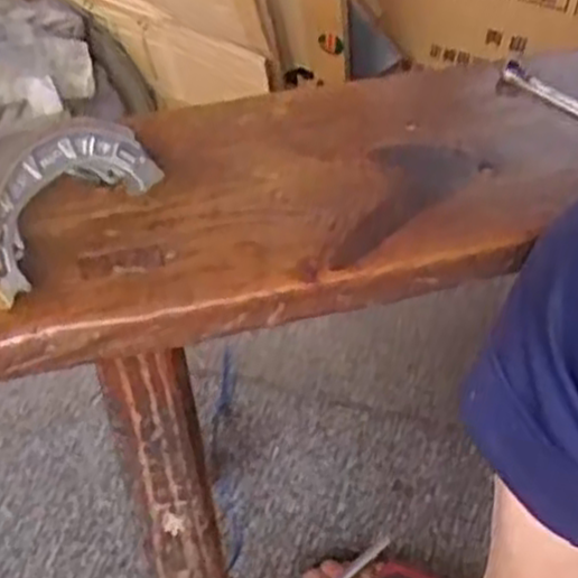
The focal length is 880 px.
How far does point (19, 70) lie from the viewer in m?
0.907

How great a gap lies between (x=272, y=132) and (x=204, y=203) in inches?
2.48

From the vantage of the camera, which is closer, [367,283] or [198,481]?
[367,283]

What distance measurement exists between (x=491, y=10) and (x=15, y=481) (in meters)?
0.633

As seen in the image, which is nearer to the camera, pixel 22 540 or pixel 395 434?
pixel 22 540

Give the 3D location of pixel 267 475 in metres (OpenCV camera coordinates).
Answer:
(-0.020, 0.172, 0.801)

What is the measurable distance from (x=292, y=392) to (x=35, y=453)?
0.254 meters

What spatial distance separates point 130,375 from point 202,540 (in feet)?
0.517

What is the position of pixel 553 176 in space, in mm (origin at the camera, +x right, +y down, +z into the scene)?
(137, -58, 454)

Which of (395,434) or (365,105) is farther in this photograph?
(395,434)

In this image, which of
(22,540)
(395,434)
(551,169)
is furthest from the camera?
(395,434)

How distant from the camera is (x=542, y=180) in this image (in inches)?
17.78

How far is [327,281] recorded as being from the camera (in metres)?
0.401

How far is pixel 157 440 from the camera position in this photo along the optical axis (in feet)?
1.480

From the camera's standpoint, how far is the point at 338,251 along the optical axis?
408 millimetres

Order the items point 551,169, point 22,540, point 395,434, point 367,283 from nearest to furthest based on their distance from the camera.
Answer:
point 367,283, point 551,169, point 22,540, point 395,434

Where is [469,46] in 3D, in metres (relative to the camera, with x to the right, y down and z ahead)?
(0.185, -0.247, 0.904)

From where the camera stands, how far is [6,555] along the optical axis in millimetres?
742

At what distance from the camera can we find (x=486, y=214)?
43.3cm

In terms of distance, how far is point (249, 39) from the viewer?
0.829 m

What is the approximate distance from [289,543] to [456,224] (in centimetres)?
41.5

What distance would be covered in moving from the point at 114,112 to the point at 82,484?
0.428 metres

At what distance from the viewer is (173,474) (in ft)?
1.561
